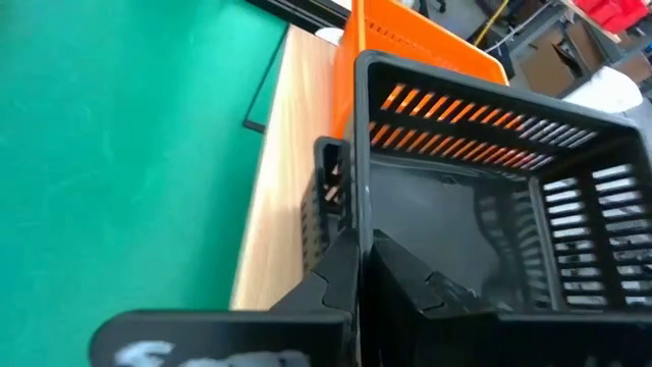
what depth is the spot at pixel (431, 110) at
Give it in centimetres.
Approx. 15.5 centimetres

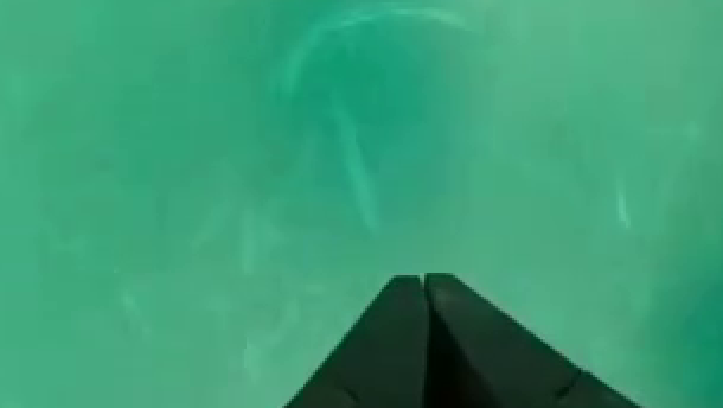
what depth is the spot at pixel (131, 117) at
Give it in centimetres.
Approx. 13.7 centimetres

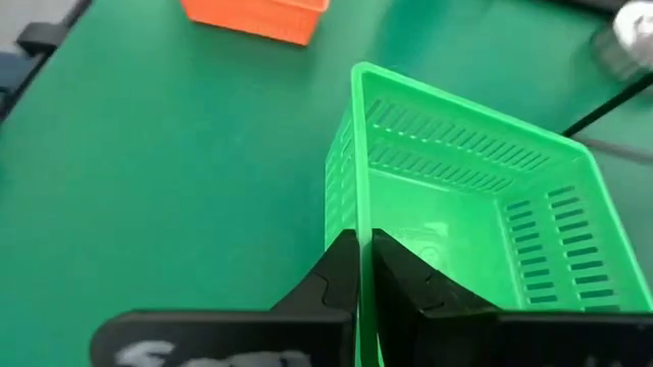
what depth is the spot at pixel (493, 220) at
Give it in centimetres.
Approx. 21.7 centimetres

